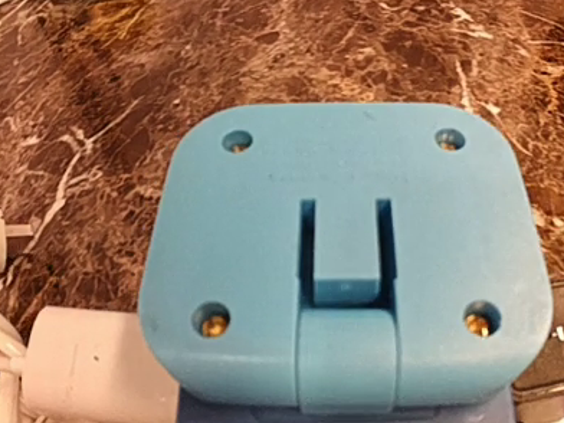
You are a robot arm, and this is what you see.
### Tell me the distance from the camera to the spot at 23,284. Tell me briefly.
Approximately 21.7 centimetres.

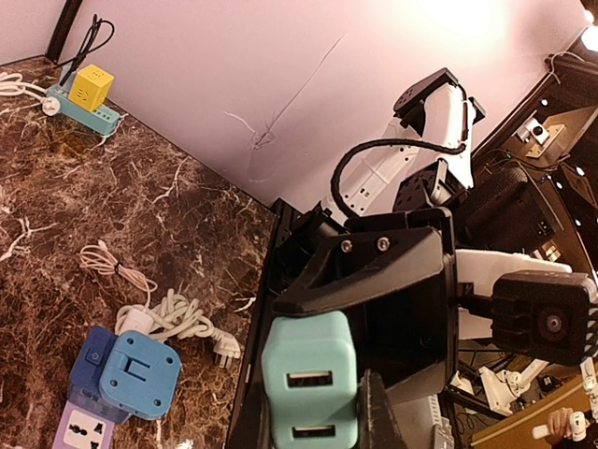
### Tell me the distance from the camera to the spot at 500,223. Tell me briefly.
Approximately 18.6 centimetres.

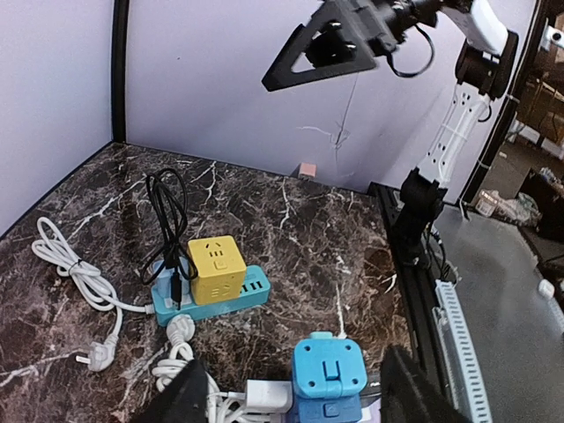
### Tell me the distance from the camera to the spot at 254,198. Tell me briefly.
Approximately 62.3 centimetres.

